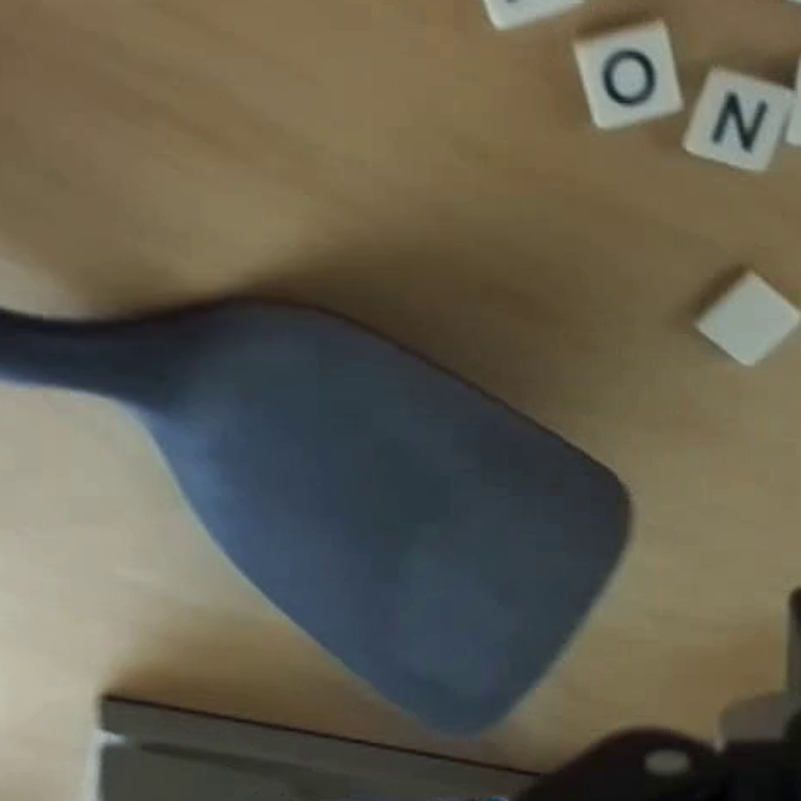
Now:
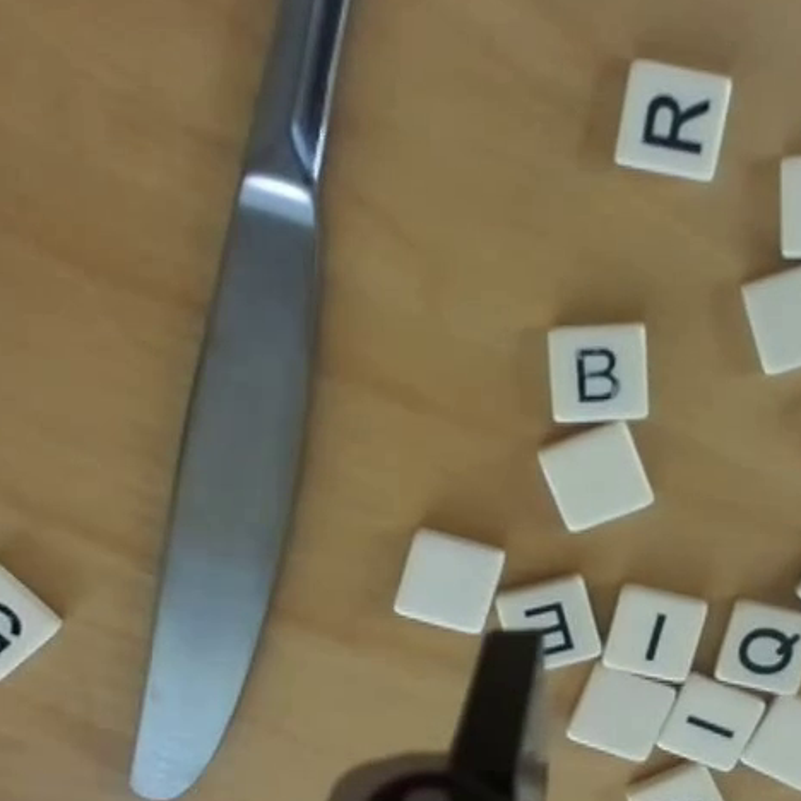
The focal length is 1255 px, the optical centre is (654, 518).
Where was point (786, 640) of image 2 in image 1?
out of view
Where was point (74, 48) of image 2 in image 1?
out of view
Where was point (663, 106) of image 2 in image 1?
out of view
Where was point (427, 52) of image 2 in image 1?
out of view
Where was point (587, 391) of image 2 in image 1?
out of view
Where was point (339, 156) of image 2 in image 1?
out of view
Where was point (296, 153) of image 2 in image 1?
out of view
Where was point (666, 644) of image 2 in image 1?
out of view
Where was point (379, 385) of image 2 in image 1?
out of view
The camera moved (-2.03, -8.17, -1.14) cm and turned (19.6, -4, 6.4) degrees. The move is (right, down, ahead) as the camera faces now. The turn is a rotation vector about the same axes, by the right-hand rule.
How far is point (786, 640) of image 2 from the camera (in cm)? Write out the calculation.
Match in image 1: out of view, so can't triangulate
Depth by eye ~ 26.7 cm
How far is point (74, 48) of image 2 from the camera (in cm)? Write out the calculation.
Match in image 1: out of view, so can't triangulate
Depth by eye ~ 22.2 cm
